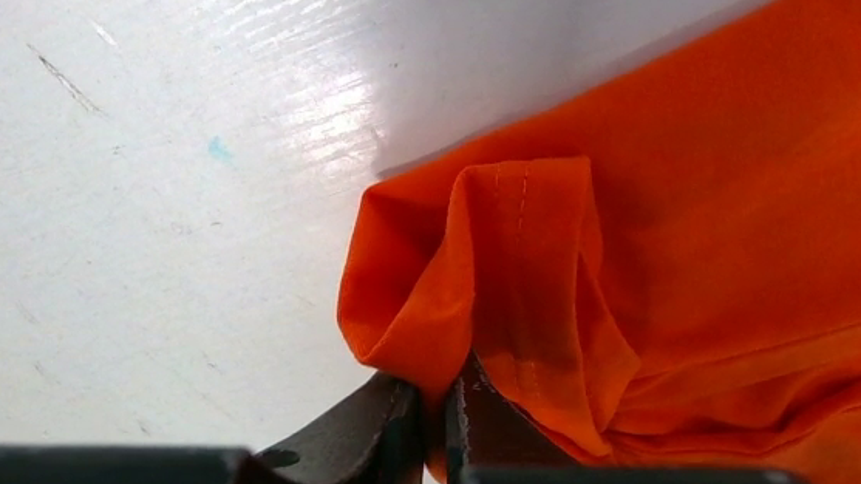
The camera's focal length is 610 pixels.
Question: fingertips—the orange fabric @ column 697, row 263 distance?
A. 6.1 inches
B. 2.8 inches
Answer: B

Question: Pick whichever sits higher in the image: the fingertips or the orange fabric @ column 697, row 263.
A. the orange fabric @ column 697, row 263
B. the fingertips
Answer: A

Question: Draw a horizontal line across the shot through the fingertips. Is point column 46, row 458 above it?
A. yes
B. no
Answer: B

